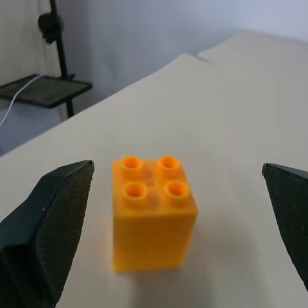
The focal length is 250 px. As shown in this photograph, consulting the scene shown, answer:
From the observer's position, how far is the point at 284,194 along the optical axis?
0.083 meters

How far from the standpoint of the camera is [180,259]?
11.8 centimetres

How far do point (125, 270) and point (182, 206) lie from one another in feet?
0.145

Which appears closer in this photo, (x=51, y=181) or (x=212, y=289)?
(x=51, y=181)

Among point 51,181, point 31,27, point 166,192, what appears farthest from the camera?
point 31,27

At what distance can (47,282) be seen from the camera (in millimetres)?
63

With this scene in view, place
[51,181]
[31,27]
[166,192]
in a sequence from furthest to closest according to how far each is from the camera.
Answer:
[31,27] → [166,192] → [51,181]

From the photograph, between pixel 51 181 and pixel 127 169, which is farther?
pixel 127 169

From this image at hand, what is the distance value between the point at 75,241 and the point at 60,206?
0.016m

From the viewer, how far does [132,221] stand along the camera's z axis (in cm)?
9.8

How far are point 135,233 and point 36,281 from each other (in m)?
0.044

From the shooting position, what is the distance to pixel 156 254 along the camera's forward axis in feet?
0.374

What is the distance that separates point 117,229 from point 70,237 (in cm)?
2.7

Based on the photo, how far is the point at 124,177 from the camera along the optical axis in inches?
4.36

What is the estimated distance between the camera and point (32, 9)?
0.832 meters

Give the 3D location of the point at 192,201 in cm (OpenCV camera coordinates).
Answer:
(1.6, 2.0, 10.4)

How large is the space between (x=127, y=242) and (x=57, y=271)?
0.135ft

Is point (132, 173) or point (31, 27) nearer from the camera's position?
point (132, 173)

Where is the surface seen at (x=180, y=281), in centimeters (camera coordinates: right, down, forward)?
(1.2, 5.8, 11.4)

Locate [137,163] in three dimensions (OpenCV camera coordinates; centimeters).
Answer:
(-0.8, 0.4, 11.6)

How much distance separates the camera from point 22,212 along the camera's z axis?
2.51 inches

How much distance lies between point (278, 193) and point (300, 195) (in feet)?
0.039

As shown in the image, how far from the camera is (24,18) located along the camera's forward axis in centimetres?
82.3
